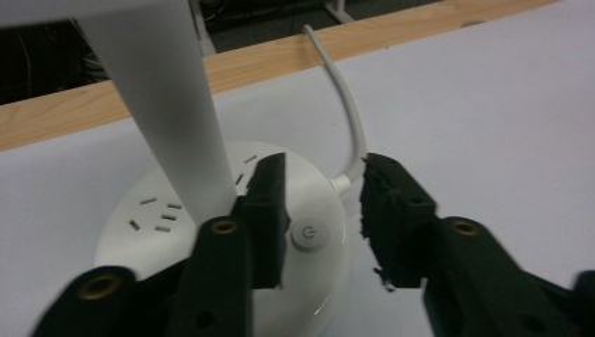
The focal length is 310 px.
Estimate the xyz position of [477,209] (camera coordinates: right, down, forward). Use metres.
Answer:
(0.107, 0.024, 0.180)

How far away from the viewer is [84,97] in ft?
0.946

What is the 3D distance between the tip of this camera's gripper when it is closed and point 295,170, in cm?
5.1

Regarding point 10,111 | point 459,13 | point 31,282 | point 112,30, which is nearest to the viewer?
point 112,30

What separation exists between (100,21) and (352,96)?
209mm

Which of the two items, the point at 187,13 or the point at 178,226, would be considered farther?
the point at 178,226

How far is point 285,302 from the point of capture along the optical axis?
0.121m

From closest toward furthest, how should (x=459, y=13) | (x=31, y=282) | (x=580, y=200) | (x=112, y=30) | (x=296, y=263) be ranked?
1. (x=112, y=30)
2. (x=296, y=263)
3. (x=31, y=282)
4. (x=580, y=200)
5. (x=459, y=13)

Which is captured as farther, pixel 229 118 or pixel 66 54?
pixel 66 54

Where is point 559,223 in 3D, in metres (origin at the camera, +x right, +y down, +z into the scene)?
(0.150, 0.032, 0.174)

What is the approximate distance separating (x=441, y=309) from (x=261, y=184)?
0.054m

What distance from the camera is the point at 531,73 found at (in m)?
0.266

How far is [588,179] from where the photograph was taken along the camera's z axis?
194 millimetres

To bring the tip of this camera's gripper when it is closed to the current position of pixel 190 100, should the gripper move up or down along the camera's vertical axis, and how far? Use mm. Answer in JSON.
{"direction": "up", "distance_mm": 26}

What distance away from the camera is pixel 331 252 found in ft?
0.441

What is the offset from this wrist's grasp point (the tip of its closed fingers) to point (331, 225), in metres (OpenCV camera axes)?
(0.006, 0.019, 0.029)

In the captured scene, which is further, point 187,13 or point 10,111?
point 10,111

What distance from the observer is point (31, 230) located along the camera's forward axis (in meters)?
0.177

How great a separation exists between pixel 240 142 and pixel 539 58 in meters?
0.293

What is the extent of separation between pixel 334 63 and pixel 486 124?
13.5 centimetres

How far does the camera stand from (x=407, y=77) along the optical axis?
0.265m

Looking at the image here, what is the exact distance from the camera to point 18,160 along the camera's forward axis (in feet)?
0.694

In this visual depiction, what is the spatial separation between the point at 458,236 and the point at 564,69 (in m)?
0.304

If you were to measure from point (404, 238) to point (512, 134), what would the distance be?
19.7cm

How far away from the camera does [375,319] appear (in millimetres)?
143

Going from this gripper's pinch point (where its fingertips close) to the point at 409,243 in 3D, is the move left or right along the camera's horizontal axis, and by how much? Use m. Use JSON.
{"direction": "right", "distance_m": 0.019}

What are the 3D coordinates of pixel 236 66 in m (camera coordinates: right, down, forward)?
(-0.063, -0.106, 0.314)
